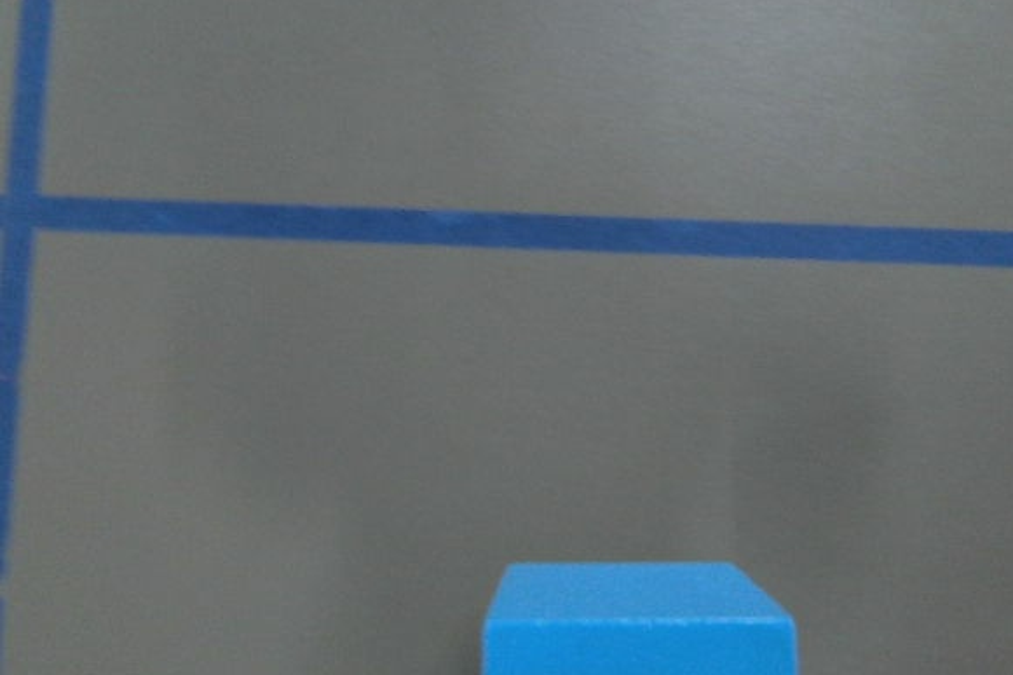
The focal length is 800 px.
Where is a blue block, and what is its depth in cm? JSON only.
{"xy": [586, 639], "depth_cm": 13.1}
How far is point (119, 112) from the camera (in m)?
0.24
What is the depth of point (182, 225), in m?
0.23
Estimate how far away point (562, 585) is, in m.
0.15
